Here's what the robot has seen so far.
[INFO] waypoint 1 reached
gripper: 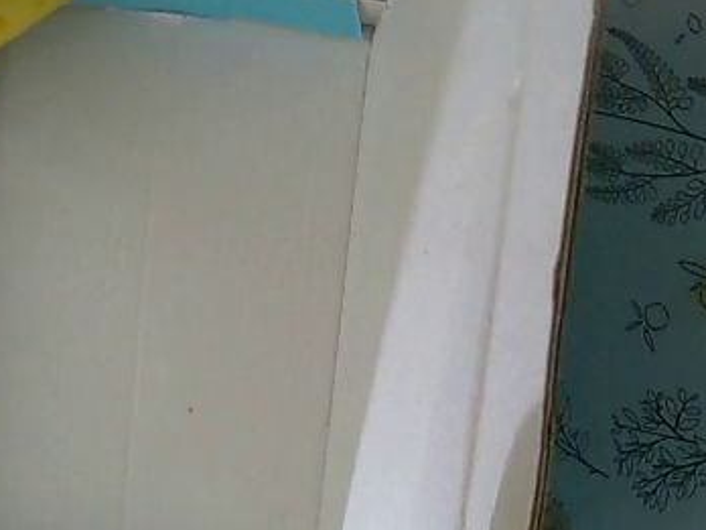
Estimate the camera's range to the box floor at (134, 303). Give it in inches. 9.8 inches
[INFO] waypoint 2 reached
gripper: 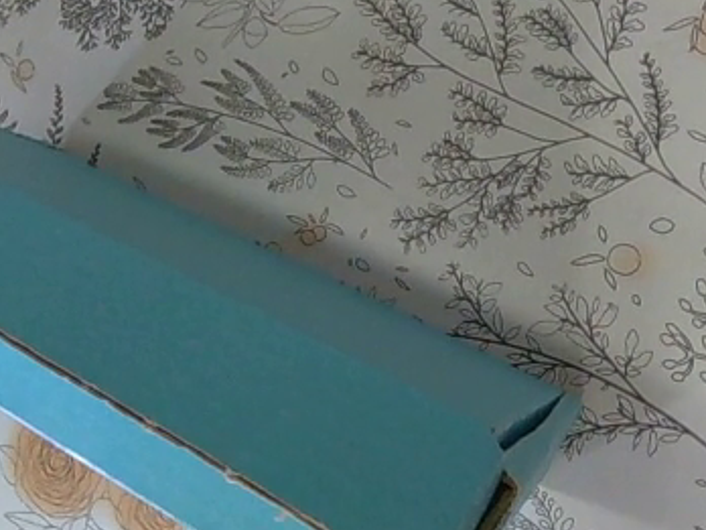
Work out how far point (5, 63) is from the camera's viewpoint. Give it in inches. 11.8 inches
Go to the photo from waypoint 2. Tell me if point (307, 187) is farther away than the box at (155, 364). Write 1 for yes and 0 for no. 1
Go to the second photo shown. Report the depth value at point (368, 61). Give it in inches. 9.8 inches
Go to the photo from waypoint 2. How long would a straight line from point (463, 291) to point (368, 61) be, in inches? 3.1 inches
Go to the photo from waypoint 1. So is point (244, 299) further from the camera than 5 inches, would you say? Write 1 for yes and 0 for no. 1
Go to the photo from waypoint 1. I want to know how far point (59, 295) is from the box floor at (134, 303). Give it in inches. 1.0 inches
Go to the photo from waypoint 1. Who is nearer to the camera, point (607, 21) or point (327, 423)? point (607, 21)
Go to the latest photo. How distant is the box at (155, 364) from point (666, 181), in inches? 6.3 inches
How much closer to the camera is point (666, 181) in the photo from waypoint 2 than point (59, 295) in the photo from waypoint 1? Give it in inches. 1.4 inches
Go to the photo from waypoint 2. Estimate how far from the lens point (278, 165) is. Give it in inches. 10.2 inches
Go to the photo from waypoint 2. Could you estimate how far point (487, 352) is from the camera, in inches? 9.1 inches
